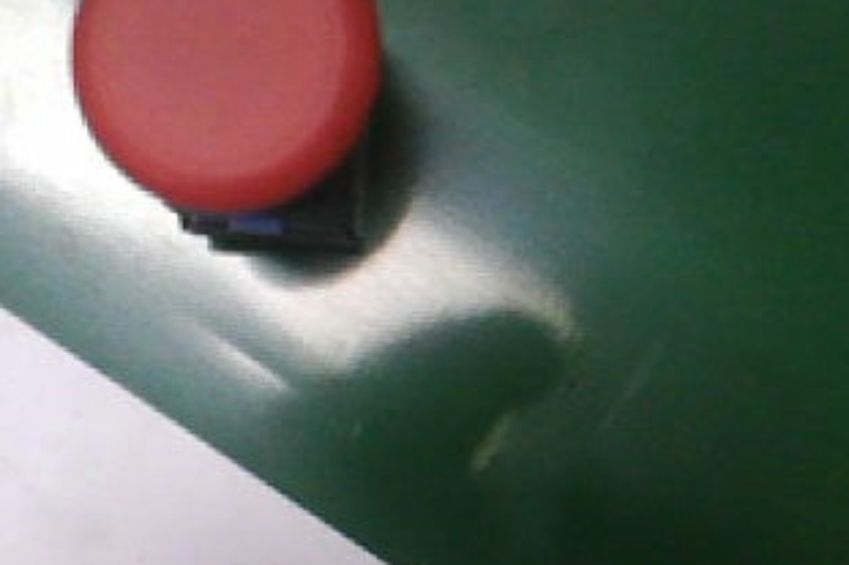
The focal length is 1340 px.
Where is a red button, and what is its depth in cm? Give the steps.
Position in the image: (225, 45)
Endpoints: (75, 53), (380, 53)
Span in pixels = 380 − 75 = 305 px
Physical span ≈ 3.7 cm
Depth = focal length × physical span ÷ span in pixels = 1340 × 3.7 ÷ 305 = 16.3 cm
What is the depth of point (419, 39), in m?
0.233
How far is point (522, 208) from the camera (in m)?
0.230
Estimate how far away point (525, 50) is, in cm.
23.0
